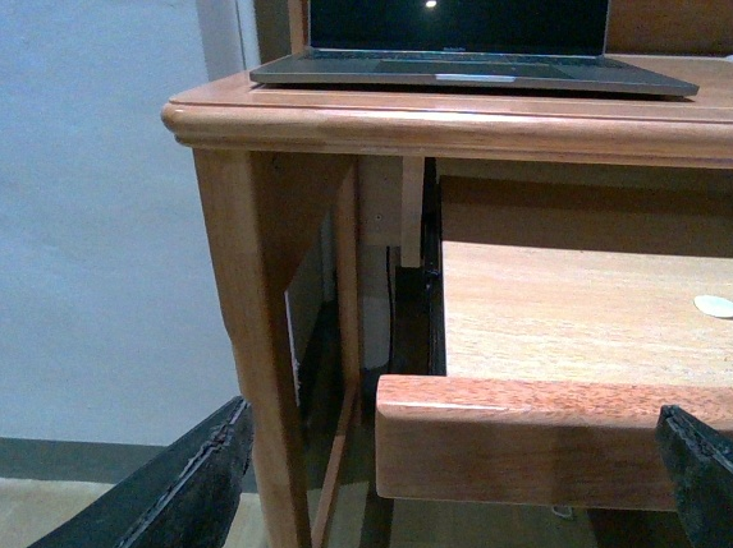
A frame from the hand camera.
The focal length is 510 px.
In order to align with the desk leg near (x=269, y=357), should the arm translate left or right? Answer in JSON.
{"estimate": "left"}

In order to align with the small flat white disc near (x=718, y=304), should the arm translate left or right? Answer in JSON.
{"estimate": "right"}

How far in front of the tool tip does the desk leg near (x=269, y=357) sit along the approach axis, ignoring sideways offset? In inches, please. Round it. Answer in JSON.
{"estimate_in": 10}

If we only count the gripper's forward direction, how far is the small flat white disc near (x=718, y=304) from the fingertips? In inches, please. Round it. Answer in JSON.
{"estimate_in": 6}

